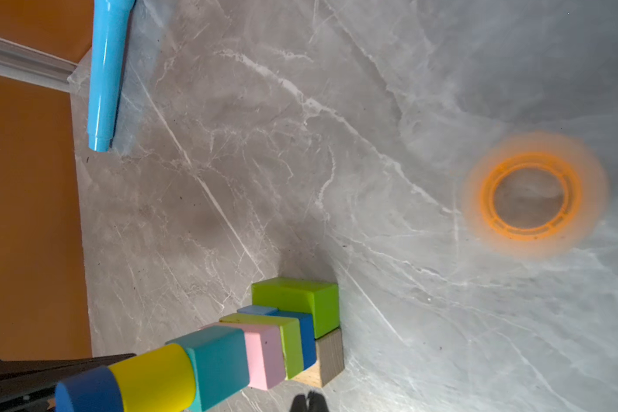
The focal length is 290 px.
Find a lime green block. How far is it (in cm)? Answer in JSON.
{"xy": [310, 297], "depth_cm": 19.1}
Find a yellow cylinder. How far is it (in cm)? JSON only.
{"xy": [156, 381], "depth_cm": 12.8}
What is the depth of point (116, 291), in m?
0.472
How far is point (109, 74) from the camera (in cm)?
38.6
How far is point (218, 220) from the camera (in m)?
0.294
